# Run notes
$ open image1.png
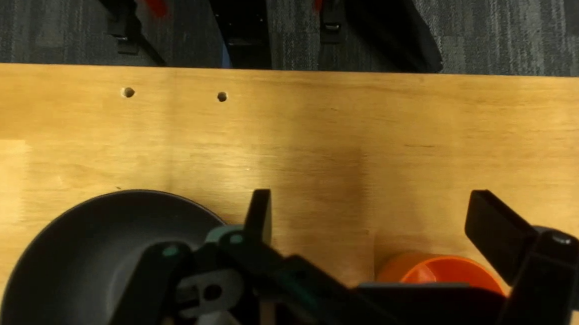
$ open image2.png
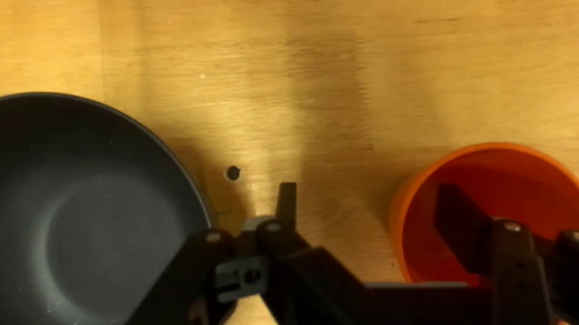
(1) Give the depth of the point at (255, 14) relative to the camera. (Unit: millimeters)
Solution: 241 mm.
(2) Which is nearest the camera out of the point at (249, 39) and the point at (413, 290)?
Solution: The point at (413, 290).
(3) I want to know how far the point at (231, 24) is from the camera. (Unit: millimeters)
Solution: 242 mm.
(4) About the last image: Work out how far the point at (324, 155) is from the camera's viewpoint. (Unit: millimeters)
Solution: 235 mm.
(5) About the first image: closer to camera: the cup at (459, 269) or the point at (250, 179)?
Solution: The cup at (459, 269).
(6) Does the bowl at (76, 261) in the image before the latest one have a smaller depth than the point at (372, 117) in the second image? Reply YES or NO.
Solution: NO.
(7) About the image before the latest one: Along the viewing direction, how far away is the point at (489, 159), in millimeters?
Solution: 320 mm.
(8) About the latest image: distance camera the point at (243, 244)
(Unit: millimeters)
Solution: 120 mm.
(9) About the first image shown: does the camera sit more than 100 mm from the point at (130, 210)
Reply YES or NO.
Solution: YES.
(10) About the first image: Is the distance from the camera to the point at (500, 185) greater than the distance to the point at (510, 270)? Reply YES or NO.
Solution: YES.
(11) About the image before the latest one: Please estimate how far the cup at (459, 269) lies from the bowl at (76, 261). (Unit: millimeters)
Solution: 282 mm.
